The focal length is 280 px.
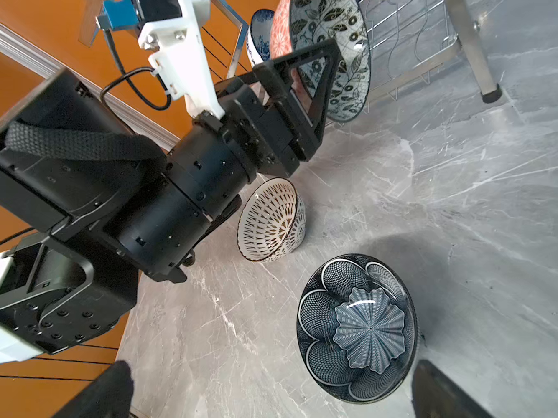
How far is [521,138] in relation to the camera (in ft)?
0.863

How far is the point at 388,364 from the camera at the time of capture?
0.249 meters

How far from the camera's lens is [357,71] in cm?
27.7

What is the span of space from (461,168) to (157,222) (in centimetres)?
28.8

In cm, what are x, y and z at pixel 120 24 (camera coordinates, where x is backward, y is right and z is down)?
(-16.9, -9.6, -10.3)

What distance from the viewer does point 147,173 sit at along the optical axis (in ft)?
0.556

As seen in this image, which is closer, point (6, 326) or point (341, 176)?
point (6, 326)

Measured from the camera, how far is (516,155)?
260mm

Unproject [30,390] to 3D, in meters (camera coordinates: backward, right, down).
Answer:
(-0.609, -0.561, 0.382)

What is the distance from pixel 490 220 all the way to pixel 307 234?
208 mm

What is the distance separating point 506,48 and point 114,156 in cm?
38.5

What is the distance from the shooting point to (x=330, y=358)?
0.272 metres

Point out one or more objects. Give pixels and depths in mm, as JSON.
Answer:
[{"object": "dark navy bowl", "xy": [356, 327], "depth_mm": 287}, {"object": "white patterned bowl", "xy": [270, 221], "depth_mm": 436}]

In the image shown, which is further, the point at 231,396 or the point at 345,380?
the point at 231,396

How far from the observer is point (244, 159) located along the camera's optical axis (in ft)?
0.654

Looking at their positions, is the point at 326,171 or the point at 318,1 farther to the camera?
the point at 326,171

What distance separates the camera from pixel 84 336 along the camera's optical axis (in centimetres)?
18.4

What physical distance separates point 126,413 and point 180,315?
50.8 cm
